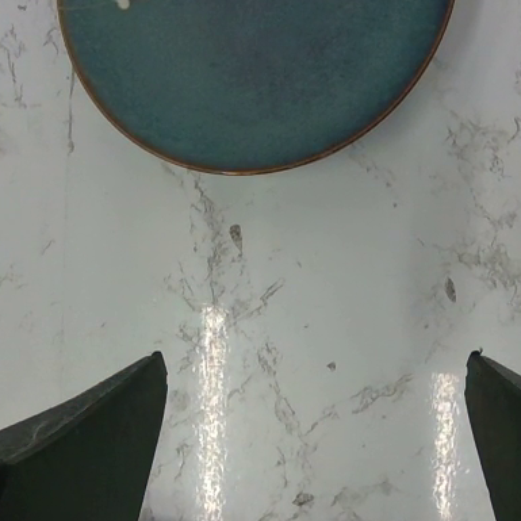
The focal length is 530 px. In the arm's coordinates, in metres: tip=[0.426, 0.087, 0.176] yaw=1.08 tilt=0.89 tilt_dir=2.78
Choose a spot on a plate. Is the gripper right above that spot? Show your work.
Plate: at (256, 52)
Spot straight below the gripper: (357, 335)
Gap right in the image: about -0.053 m
Gap up in the image: about 0.158 m
Image right, in the arm's axes = (cos(yaw), sin(yaw)) = (cos(1.08), sin(1.08)) = (0.471, 0.882)
Image up, in the arm's axes = (-sin(yaw), cos(yaw)) = (-0.882, 0.471)
Move = gap right * image right + gap up * image up = -0.053 * (0.471, 0.882) + 0.158 * (-0.882, 0.471) = (-0.164, 0.028) m
New position = tip + move = (0.426, 0.087) + (-0.164, 0.028) = (0.262, 0.115) m
Length of the move = sqrt((-0.164)^2 + 0.028^2) = 0.166 m
Lined up (within 0.02 m)? 0.166 >= 0.02, so no
